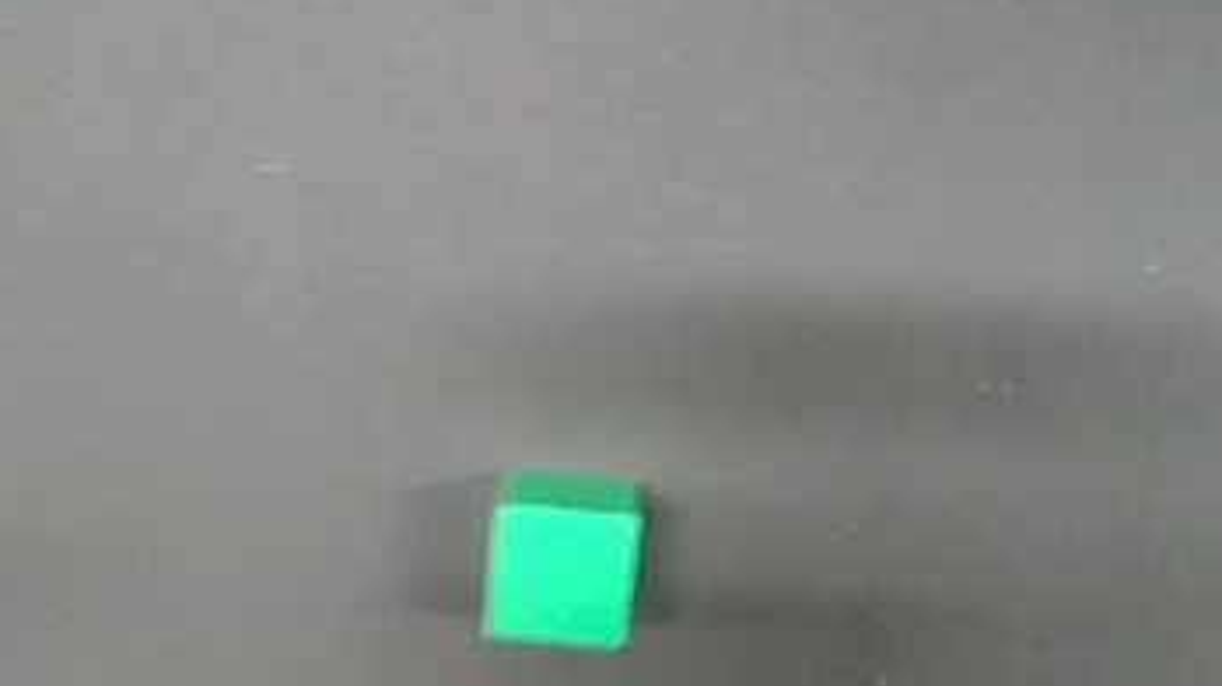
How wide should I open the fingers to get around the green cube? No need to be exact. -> 38 mm
